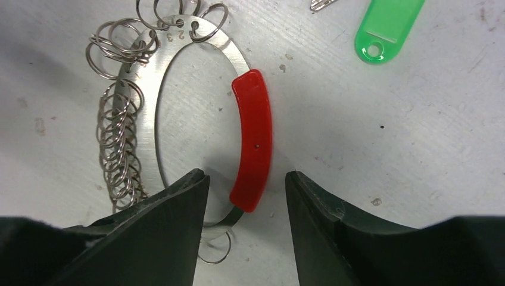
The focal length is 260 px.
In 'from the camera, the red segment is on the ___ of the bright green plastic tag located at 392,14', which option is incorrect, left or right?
Right.
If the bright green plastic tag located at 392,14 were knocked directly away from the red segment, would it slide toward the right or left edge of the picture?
Right.
